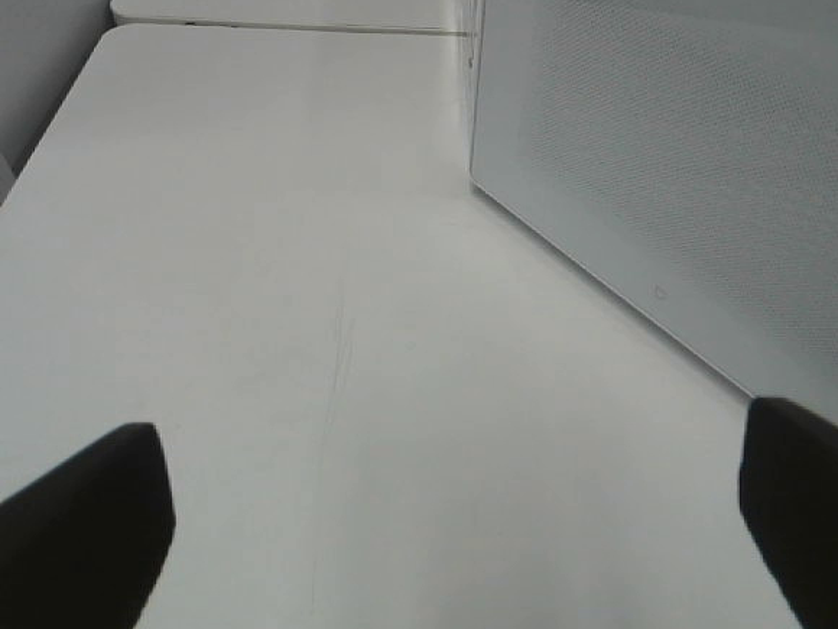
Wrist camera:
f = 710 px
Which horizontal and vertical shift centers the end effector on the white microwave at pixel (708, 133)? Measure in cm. Right by 13.0 cm; up by 1.6 cm
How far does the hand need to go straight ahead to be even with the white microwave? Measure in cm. Around 26.3 cm
